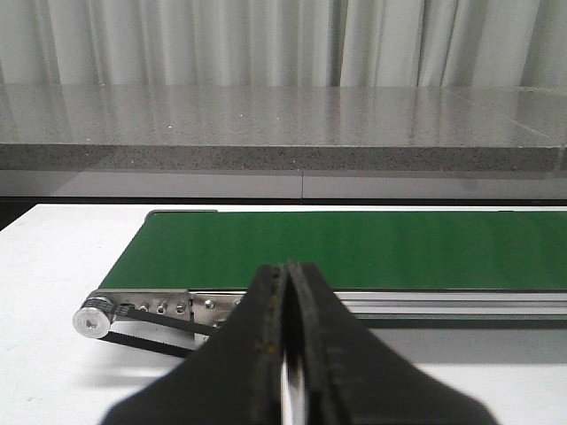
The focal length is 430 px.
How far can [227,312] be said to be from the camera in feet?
1.140

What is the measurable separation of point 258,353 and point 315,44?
120.5 cm

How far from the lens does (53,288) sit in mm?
473

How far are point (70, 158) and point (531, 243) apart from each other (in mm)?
611

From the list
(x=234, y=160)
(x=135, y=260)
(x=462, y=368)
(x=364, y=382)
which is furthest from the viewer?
(x=234, y=160)

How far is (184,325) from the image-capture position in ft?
1.080

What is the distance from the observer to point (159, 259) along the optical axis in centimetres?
39.2

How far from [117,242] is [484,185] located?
20.99 inches

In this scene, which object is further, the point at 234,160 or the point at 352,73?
the point at 352,73

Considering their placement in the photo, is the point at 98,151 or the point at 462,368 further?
the point at 98,151

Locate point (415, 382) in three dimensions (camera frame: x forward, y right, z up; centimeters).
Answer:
(6.6, 2.0, -2.8)

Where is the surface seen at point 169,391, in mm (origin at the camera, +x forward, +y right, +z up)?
(62, -16, -28)

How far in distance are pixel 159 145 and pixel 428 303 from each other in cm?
45.1

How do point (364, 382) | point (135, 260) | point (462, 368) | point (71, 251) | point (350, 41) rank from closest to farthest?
point (364, 382), point (462, 368), point (135, 260), point (71, 251), point (350, 41)

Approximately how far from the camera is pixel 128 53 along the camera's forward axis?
1.191 m

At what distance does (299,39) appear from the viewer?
1.210 meters

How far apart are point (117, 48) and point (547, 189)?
106.3cm

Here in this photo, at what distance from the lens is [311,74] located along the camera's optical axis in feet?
4.045

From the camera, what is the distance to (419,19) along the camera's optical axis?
1.155 m

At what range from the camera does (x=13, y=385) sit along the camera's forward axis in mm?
347

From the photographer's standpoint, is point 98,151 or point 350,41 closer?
point 98,151

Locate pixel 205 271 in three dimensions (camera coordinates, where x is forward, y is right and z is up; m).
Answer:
(0.373, -0.068, -0.067)

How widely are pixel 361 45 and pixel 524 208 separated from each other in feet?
2.317
